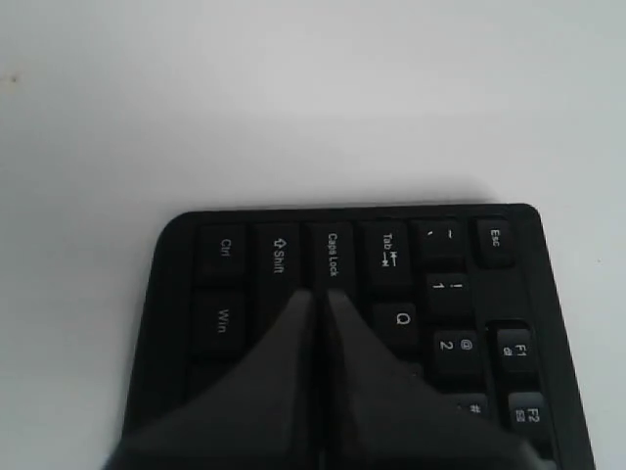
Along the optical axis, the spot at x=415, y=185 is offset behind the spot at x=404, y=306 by 4.3 cm.
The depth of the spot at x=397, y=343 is 15.5 cm.
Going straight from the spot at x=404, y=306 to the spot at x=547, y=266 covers 5.4 cm.
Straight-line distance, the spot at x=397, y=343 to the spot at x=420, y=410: 9.3 cm.
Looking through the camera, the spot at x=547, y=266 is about 17.0 cm away.
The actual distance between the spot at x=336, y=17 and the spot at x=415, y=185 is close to 9.5 cm.
